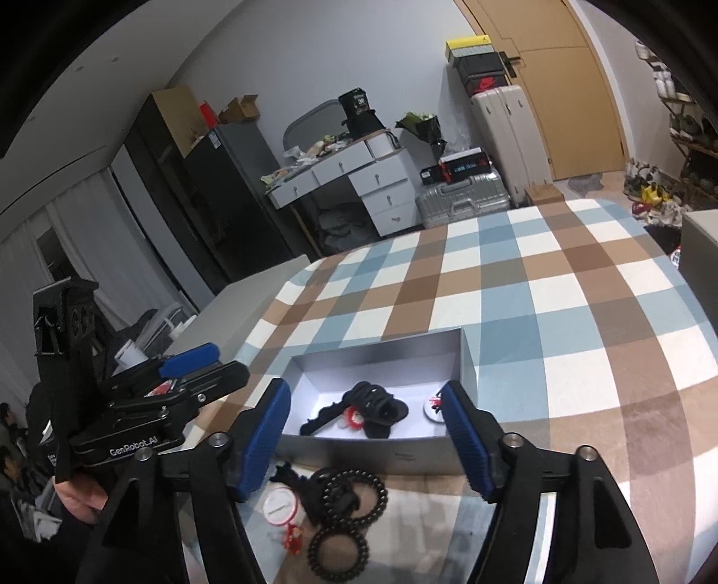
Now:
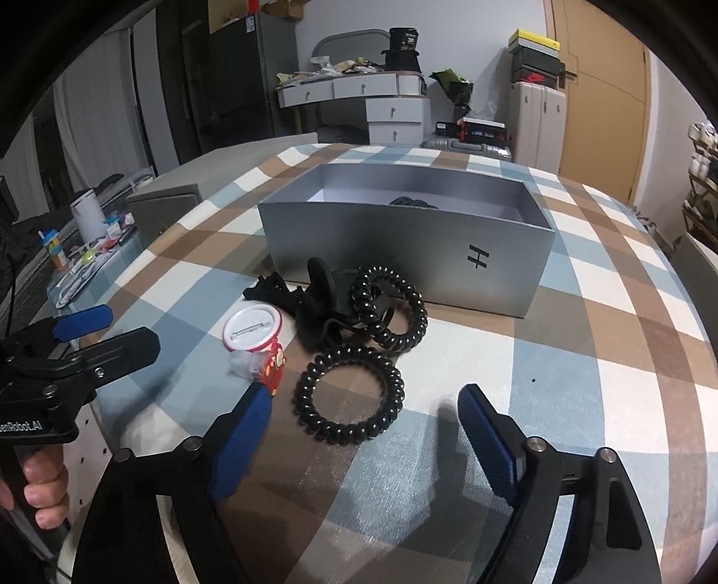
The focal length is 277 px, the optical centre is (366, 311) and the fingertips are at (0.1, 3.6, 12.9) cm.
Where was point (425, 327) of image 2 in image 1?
[386, 502]
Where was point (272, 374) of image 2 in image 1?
[294, 543]
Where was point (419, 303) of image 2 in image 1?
[380, 485]
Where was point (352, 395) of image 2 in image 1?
[342, 552]
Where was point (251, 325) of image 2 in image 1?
[278, 506]
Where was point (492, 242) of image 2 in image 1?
[411, 449]
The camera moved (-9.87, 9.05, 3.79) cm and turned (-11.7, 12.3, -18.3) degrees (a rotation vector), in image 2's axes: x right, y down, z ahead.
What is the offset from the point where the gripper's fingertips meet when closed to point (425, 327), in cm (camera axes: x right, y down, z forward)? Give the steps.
In image 1: (386, 502)
Lens distortion: significant, but it mostly cancels in the depth
Without the rotation = (386, 502) rotated by (11.7, -12.3, 18.3) degrees = (280, 421)
Shift in x = 280 - 425 = -145 px
Pixels from centre = 280 - 366 = -86 px
Depth = (focal length × move right - pixels from centre × move ahead) / shift = (277 × (-9.87) - (-86) × 3.79) / (-145) = (-2733.99 - (-325.94)) / (-145) = -2408.05 / (-145) = 16.6 cm
Right of the camera = (x - centre x) × depth / focal length = (425 - 366) × 16.6 / 277 = 3.5 cm
Down from the camera = (y - centre y) × depth / focal length = (327 - 311) × 16.6 / 277 = 1.0 cm
Offset = (right, down, depth) - fingertips = (3.5, 1.0, 16.6) - (0.1, 3.6, 12.9) = (3.4, -2.6, 3.7) cm
Between the fingers? no
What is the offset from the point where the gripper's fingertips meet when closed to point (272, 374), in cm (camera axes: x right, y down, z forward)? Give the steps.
In image 1: (294, 543)
Lens distortion: too large to triangulate
Depth ≈ 13.2 cm
Right of the camera ≈ -4.7 cm
Down from the camera ≈ 3.2 cm
Offset = (right, down, depth) - fingertips = (-4.7, 3.2, 13.2) - (0.1, 3.6, 12.9) = (-4.8, -0.4, 0.3) cm
Between the fingers? maybe
